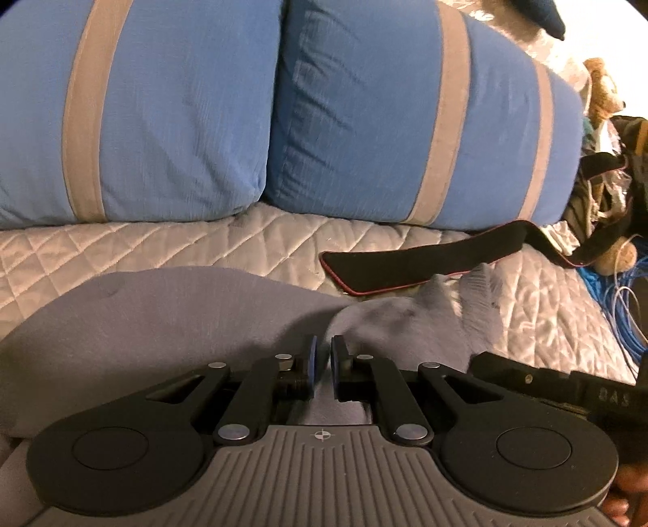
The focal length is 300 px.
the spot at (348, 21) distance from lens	9.1 in
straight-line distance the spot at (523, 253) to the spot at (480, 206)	4.2 in
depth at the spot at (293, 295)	9.2 in
